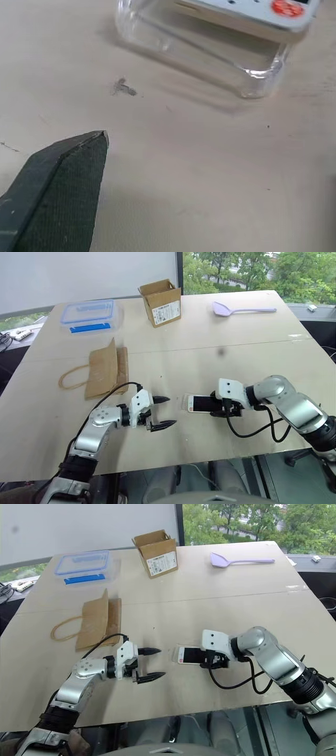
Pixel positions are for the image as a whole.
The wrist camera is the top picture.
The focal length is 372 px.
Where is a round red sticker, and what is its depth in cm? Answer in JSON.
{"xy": [287, 7], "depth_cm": 12.5}
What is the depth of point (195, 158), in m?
0.10
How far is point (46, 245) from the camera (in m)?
0.07
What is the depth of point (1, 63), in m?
0.12
